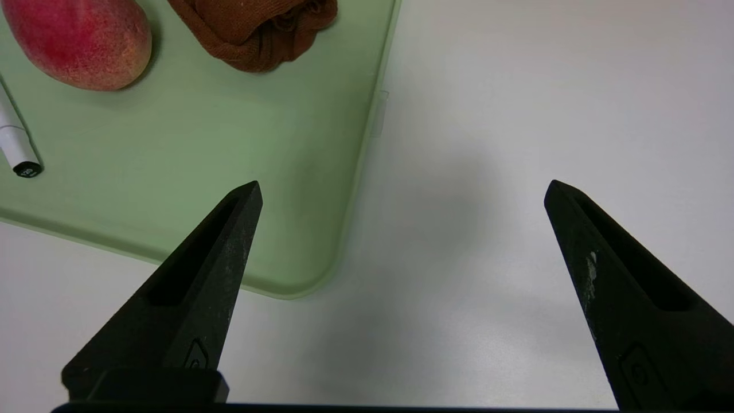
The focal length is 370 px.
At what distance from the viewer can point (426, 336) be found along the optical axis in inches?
8.48

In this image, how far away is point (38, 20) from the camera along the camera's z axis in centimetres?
20.4

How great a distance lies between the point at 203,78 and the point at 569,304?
0.274 metres

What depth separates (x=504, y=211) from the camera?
21.7 centimetres

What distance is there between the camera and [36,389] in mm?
254

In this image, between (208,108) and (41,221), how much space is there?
14.9 centimetres

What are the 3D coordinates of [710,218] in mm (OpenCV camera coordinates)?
(184, 5, 199)

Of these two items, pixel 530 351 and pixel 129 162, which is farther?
pixel 129 162

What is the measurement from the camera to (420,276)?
22.0cm

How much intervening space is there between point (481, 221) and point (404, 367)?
0.316 feet

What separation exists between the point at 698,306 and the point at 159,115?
0.298 metres

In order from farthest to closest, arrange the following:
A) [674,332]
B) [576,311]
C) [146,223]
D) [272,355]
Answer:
[146,223]
[272,355]
[576,311]
[674,332]

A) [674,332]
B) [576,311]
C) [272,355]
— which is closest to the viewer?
[674,332]

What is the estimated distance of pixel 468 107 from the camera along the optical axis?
0.228 metres

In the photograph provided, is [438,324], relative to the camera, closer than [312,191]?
Yes

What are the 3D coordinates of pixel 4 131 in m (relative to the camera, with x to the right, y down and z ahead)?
(-0.261, -0.055, 0.264)

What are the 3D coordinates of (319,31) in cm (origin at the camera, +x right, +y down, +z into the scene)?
(-3.4, -11.9, 24.8)

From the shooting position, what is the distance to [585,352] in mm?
201

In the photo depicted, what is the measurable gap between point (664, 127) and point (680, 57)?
0.042 meters

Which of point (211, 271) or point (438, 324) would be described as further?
point (438, 324)

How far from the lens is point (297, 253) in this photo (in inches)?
9.15

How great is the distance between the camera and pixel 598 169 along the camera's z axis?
21.1 cm

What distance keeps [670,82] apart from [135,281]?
356 mm
